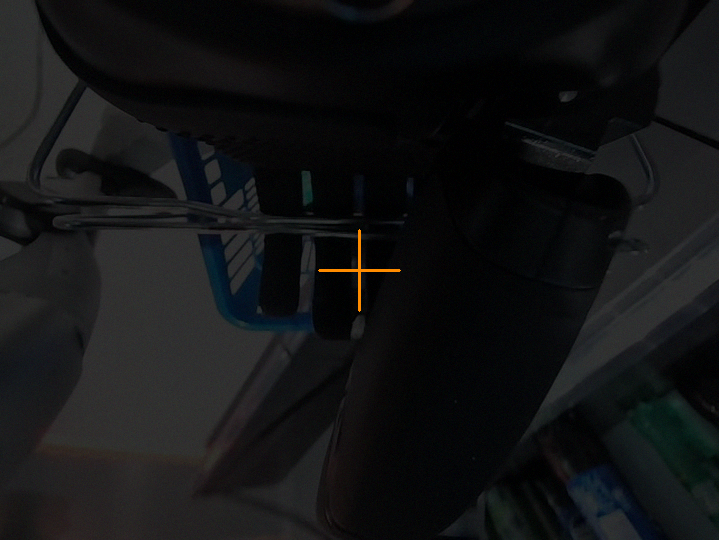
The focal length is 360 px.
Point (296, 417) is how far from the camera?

43.5 inches

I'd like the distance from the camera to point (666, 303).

14.7 inches

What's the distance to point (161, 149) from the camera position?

26.8 inches

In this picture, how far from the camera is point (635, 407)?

22.1 inches

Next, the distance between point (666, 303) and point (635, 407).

11.0 inches

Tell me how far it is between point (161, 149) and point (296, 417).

32.2 inches

